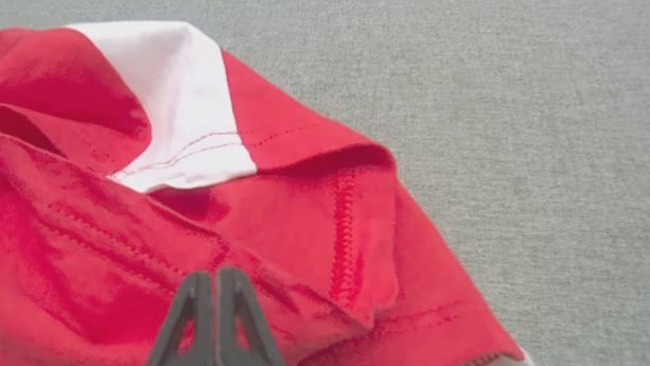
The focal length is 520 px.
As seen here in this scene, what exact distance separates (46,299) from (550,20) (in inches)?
10.28

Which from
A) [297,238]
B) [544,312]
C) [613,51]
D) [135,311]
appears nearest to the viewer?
[135,311]

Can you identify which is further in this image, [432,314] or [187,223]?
[432,314]

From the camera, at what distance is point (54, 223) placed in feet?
0.381

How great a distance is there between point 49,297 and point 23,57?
7.3 centimetres

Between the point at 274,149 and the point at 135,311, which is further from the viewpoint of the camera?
the point at 274,149

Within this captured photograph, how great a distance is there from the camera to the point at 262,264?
0.391 feet

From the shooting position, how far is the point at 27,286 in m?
0.111

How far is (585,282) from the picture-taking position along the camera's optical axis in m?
0.175

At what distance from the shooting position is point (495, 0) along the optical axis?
301 millimetres

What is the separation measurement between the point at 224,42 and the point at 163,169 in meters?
0.148

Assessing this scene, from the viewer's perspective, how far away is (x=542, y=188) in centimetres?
20.0

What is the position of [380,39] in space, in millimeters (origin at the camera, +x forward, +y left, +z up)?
(271, -24, 68)

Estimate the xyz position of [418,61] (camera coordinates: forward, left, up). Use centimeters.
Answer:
(25.6, -3.9, 5.4)

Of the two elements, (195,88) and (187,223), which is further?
(195,88)

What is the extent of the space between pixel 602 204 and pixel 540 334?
0.189 feet

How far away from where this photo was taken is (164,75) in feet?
0.529

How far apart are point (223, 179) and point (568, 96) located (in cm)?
15.8

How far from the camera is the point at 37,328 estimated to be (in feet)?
0.342

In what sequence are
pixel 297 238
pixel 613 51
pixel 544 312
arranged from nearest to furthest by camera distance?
pixel 297 238
pixel 544 312
pixel 613 51

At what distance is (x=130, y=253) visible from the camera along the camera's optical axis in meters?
0.114

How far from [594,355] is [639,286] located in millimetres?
29

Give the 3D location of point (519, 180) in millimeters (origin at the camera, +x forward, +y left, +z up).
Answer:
(202, -66, 0)
